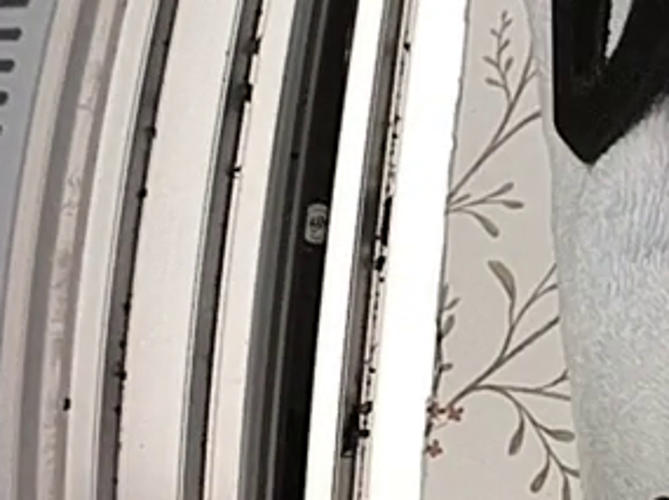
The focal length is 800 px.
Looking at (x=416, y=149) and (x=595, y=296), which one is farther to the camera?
(x=416, y=149)

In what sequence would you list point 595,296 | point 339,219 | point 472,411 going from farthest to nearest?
1. point 339,219
2. point 472,411
3. point 595,296

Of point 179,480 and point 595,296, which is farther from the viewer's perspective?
point 179,480

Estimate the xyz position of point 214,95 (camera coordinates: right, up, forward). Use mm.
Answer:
(-35, 44, 227)

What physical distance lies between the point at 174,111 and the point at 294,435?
0.098m

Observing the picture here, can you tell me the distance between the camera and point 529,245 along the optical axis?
194 millimetres

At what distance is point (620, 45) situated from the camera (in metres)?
0.134

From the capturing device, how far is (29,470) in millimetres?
235

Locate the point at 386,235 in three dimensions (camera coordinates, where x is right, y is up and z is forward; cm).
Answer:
(1.4, 0.4, 21.0)

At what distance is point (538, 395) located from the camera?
19.1 centimetres

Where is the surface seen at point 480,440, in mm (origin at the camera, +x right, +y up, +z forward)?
(35, -48, 195)

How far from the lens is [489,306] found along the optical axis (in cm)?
19.6

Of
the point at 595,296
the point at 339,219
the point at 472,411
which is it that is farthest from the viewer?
the point at 339,219

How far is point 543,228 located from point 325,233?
0.196ft

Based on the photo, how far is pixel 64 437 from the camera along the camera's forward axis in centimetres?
23.2

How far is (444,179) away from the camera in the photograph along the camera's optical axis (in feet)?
0.665

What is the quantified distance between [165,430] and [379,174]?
0.310 ft

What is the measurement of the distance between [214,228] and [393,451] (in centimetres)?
7.7

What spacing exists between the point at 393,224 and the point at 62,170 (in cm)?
10.5

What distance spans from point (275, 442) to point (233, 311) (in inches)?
1.49

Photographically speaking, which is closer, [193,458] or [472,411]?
[472,411]

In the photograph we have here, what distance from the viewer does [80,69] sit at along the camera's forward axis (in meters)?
0.240

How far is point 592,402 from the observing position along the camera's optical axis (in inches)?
6.17
